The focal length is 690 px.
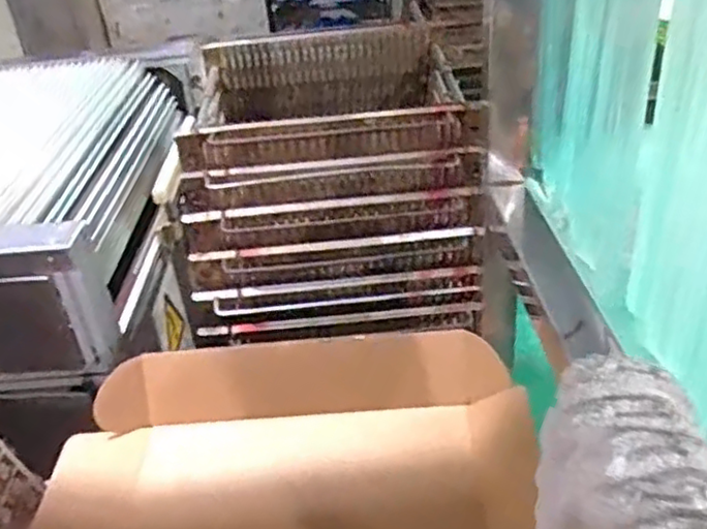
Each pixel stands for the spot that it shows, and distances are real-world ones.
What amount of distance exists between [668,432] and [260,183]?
699mm

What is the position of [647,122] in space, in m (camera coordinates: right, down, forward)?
(0.825, -0.399, 1.949)

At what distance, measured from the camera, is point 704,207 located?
5.439ft

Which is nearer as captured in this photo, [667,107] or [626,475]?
[626,475]

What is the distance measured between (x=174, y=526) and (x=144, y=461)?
0.367 feet

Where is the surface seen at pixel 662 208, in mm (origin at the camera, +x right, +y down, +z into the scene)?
(851, -155, 1915)

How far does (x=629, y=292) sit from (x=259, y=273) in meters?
1.570

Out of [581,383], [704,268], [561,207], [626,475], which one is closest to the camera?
[626,475]

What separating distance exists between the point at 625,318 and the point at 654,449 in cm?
200.3

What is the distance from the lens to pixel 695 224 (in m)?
1.719

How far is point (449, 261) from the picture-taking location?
96.3 centimetres

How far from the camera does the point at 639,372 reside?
0.386 meters

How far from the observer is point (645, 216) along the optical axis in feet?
6.655

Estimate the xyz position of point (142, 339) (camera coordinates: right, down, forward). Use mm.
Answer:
(-305, 108, 1001)

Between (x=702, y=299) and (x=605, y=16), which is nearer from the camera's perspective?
(x=702, y=299)

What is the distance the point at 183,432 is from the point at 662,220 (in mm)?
1593

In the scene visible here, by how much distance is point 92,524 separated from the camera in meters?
0.653

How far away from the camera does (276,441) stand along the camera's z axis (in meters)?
0.788

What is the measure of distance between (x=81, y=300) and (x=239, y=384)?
21.5 centimetres

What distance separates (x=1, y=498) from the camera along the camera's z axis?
2.211 ft

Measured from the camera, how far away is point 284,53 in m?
1.255

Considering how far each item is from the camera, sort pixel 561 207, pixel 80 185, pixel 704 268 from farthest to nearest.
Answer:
pixel 561 207, pixel 704 268, pixel 80 185

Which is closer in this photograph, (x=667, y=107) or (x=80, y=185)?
(x=80, y=185)
